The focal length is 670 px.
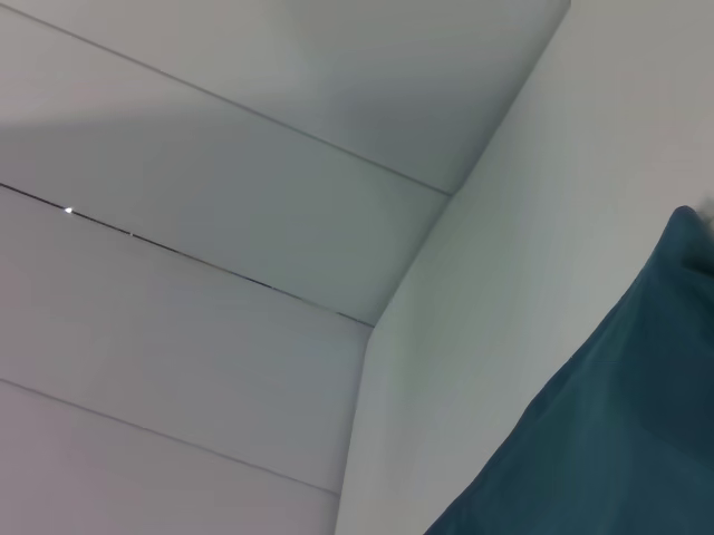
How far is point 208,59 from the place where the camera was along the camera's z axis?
1.034 metres

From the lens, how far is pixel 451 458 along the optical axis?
2.324ft

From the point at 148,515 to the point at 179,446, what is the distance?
0.385ft

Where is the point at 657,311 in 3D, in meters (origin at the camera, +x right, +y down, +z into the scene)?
(0.186, 0.026, 0.432)

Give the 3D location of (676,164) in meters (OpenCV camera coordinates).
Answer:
(0.229, -0.078, 0.499)

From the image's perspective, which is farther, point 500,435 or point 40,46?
point 40,46

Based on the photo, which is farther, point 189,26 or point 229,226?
point 229,226

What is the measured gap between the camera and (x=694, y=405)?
14.93 inches

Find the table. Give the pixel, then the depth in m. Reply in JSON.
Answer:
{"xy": [536, 224], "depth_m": 0.727}

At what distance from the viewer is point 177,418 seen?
1.119 m

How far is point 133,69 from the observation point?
41.79 inches

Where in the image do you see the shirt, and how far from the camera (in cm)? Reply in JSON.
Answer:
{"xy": [602, 434], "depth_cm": 45.8}

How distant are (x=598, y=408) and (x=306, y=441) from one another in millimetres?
772

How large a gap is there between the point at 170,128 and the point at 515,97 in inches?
22.06

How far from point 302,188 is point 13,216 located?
54.7 cm

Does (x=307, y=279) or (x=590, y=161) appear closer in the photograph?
(x=590, y=161)

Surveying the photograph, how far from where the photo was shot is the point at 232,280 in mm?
1344

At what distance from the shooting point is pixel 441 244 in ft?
3.683

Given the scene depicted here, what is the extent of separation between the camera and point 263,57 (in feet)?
3.346
